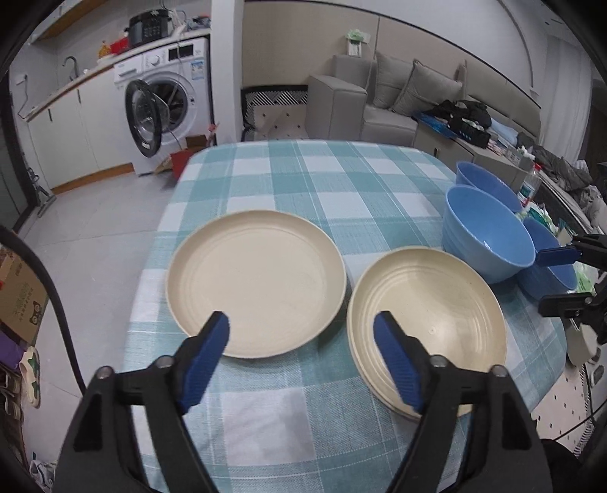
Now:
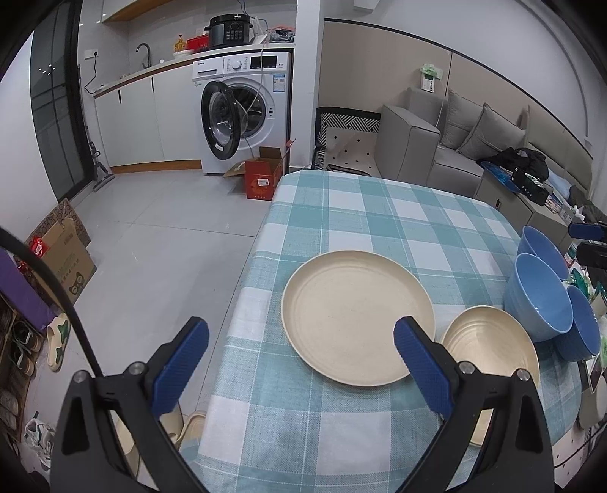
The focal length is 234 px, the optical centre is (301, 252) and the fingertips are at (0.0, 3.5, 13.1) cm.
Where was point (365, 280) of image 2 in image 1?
[262, 240]
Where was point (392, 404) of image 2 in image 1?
[304, 376]
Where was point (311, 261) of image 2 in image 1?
[200, 231]
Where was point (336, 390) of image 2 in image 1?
[232, 366]
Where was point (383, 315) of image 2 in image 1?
[283, 273]
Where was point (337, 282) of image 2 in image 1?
[231, 247]
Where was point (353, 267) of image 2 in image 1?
[249, 228]
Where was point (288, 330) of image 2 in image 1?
[174, 308]
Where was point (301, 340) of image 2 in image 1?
[192, 315]
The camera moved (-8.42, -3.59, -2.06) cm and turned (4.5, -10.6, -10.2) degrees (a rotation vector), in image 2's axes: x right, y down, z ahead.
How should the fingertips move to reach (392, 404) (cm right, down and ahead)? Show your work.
Same point in image 1: (304, 376)
Lens distortion: too large to triangulate
Estimated depth ≈ 20.2 cm
Right of the camera ≈ 9.9 cm
Down from the camera ≈ 16.7 cm
Offset = (right, down, depth) - fingertips = (9.9, 16.7, 20.2) - (0.0, 3.5, 13.1) = (9.9, 13.2, 7.1) cm
If I closed now, would that point be between the fingertips? no
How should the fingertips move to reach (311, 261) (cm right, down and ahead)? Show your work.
Same point in image 1: (200, 231)
Lens distortion: too large to triangulate
Estimated depth ≈ 31.6 cm
Right of the camera = (x - centre x) * depth / focal length = (311 - 301) * 31.6 / 234 = 1.4 cm
Down from the camera = (y - centre y) * depth / focal length = (261 - 252) * 31.6 / 234 = 1.2 cm
Offset = (right, down, depth) - fingertips = (1.4, 1.2, 31.6) - (0.0, 3.5, 13.1) = (1.4, -2.3, 18.5) cm
If I closed now, would that point be between the fingertips? no
